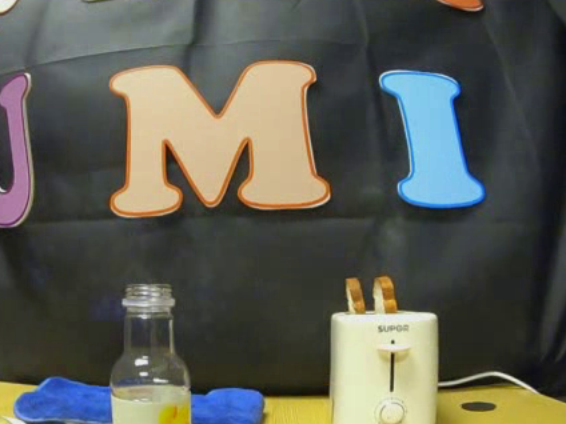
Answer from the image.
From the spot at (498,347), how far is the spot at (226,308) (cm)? 49.3 centimetres
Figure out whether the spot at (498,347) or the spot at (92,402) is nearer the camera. the spot at (92,402)
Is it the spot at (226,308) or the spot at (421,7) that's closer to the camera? the spot at (226,308)
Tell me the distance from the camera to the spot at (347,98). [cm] 75.0 centimetres
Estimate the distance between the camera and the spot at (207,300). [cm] 68.3 centimetres
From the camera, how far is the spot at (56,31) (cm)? 78.7 centimetres
